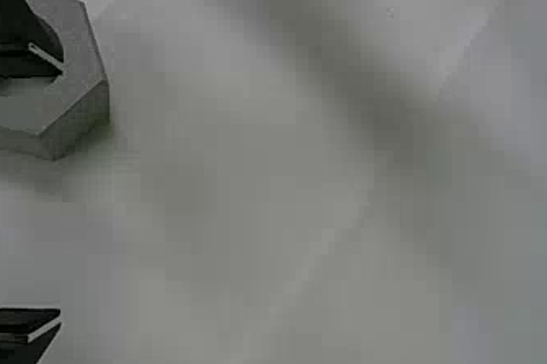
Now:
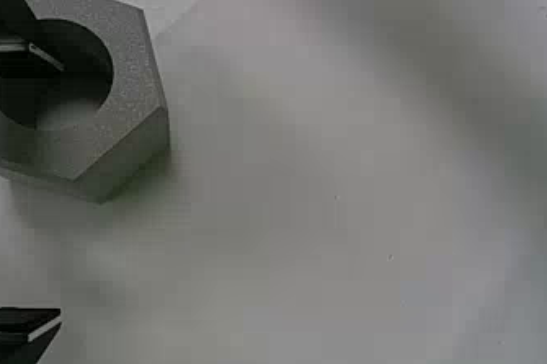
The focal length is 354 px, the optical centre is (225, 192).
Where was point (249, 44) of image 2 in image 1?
[170, 31]
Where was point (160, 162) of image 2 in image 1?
[102, 127]
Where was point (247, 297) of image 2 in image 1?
[178, 230]
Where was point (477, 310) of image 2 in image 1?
[346, 231]
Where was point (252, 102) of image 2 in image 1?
[174, 78]
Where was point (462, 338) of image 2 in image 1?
[336, 251]
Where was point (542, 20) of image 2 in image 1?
[388, 19]
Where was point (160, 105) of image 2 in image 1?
[102, 79]
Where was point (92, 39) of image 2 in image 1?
[42, 25]
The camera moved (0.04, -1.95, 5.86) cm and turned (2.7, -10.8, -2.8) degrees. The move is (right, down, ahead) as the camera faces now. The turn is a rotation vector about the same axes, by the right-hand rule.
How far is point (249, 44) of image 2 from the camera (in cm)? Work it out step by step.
Same point in image 1: (170, 31)
Lens distortion: small
Without the rotation = (170, 31) rotated by (-2.7, 10.8, 2.8) degrees = (245, 51)
Disparity in y = 51 - 44 = 7 px, too small to triangulate
Depth ≈ 21.6 cm
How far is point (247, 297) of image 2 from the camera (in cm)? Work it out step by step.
Same point in image 1: (178, 230)
Lens distortion: small
Without the rotation = (178, 230) rotated by (-2.7, 10.8, 2.8) degrees = (243, 246)
Disparity in y = 246 - 297 = -51 px
Pixels from centre = 246 - 192 = 54 px
Depth = (focal length × move down - pixels from centre × move ahead) / disparity = (354 × (-1.95) - 54 × 5.86) / (-51) = (-690.3 - 316.44) / (-51) = -1006.74 / (-51) = 19.7 cm
